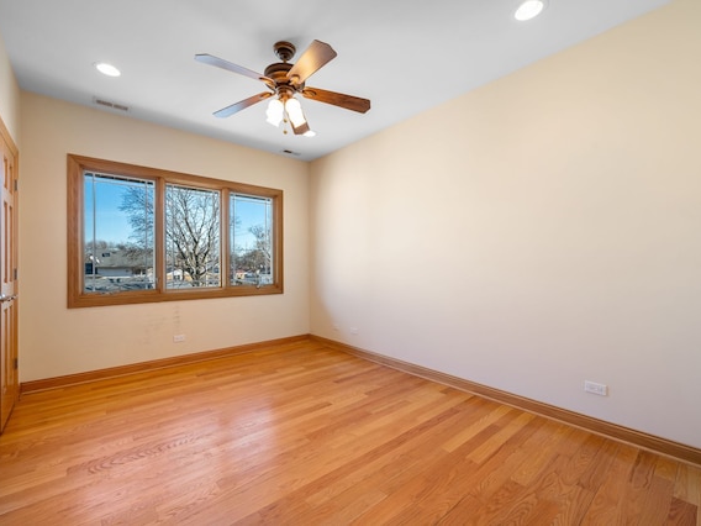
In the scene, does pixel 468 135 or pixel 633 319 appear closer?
pixel 633 319

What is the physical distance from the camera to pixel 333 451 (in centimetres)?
218

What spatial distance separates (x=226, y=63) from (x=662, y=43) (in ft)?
9.29

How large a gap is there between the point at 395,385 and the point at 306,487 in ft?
5.59

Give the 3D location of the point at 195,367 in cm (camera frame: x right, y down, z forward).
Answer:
(-187, 126, 388)

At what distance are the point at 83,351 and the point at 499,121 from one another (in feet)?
15.4

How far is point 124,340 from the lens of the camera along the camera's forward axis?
357 cm

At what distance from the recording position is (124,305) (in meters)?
3.59

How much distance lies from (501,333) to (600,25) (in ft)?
7.97

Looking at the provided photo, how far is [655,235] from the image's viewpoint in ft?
7.29

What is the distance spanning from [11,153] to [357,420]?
3664 millimetres

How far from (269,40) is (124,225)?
2.69 metres

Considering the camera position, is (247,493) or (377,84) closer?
(247,493)

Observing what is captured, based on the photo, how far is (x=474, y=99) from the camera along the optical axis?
3159 mm

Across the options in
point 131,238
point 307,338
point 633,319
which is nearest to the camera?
point 633,319

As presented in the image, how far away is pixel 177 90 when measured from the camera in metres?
3.05

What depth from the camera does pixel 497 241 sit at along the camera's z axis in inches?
119

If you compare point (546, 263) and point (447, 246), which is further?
point (447, 246)

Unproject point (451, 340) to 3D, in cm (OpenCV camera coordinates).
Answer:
(103, 79, 339)

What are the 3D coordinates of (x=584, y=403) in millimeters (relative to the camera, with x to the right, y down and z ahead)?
(1769, 1061, 2524)

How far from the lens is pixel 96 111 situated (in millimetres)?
3410

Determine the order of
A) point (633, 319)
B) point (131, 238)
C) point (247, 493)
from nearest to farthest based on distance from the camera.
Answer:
point (247, 493), point (633, 319), point (131, 238)

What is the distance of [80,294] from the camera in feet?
11.0
